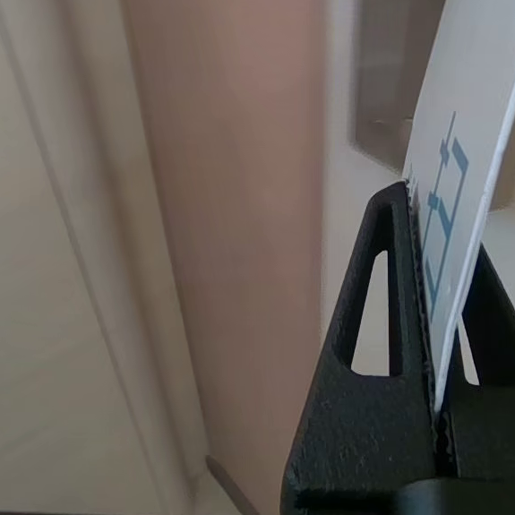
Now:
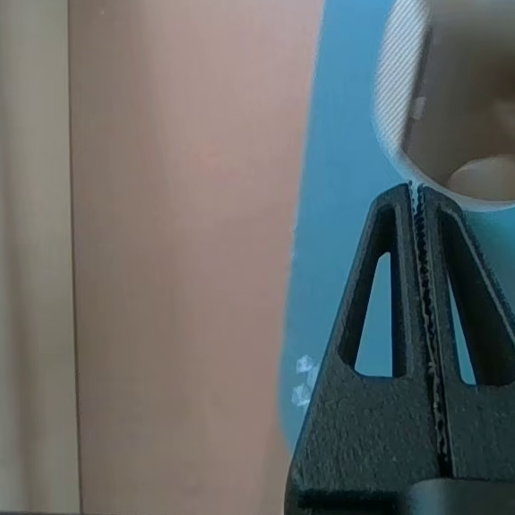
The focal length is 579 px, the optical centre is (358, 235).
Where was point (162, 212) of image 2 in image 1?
[201, 15]
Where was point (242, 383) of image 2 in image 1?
[287, 163]
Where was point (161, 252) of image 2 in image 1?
[206, 54]
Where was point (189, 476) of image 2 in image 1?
[257, 253]
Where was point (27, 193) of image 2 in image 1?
[83, 14]
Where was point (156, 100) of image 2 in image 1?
out of view
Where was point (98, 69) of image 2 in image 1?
out of view
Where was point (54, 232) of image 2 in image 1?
[114, 51]
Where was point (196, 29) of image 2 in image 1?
out of view
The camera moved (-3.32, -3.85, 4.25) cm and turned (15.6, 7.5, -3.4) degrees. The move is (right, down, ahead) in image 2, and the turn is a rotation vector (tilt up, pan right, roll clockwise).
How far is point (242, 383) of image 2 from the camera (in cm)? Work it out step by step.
Same point in image 1: (287, 163)
Lens distortion: small
Without the rotation = (287, 163) rotated by (-15.6, -7.5, 3.4) degrees = (207, 315)
Parallax in y = 315 − 383 = -68 px
Pixels from centre = 315 − 235 = 80 px
Depth = (focal length × move down − pixels from centre × move ahead) ÷ parallax = (579 × (-3.85) − 80 × 4.25) ÷ (-68) = (-2229.15 − 340) ÷ (-68) = -2569.15 ÷ (-68) = 37.8 cm
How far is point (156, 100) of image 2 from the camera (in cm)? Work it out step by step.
Same point in image 1: out of view, so can't triangulate
Depth by eye ≈ 38.5 cm
